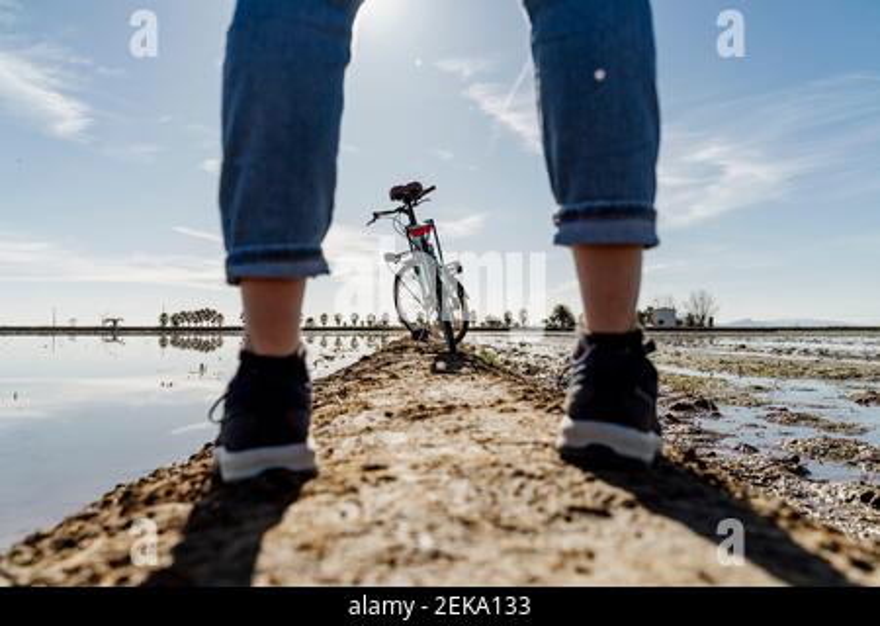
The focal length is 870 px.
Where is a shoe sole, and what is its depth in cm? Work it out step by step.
Location: (607, 443)
Opposite edges: (560, 437), (661, 448)
Apparent span = √((661 − 560)² + (448 − 437)²) = 102 px
Actual span ≈ 11.5 cm
Distance = focal length × actual span / apparent span = 870 × 11.5 / 102 = 98.1 cm
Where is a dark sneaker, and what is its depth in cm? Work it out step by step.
Location: (611, 402)
Opposite edges: (609, 462), (615, 335)
Apparent span = √((615 − 609)² + (462 − 335)²) = 127 px
Actual span ≈ 14.3 cm
Distance = focal length × actual span / apparent span = 870 × 14.3 / 127 = 98.0 cm
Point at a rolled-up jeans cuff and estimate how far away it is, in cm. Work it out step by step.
Location: (274, 265)
Opposite edges: (227, 267), (327, 265)
Apparent span = √((327 − 227)² + (267 − 265)²) = 100 px
Actual span ≈ 10.7 cm
Distance = focal length × actual span / apparent span = 870 × 10.7 / 100 = 93.1 cm
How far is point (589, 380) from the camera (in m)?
0.98
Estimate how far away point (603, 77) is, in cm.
96.3
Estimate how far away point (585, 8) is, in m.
0.98
